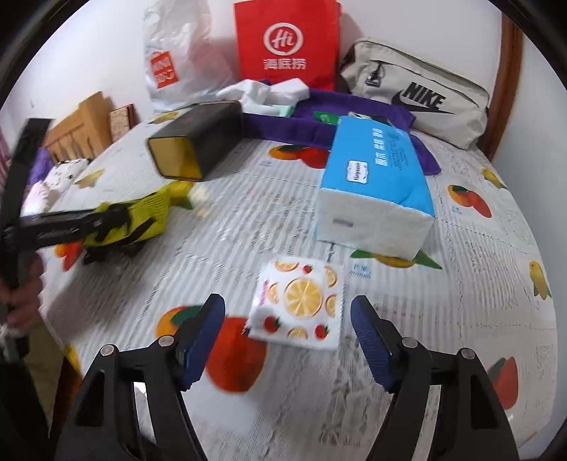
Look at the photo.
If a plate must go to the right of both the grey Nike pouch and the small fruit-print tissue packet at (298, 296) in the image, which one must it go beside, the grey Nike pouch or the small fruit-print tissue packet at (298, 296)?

The grey Nike pouch.

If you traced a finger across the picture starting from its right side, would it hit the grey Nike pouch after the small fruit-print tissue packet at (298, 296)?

No.

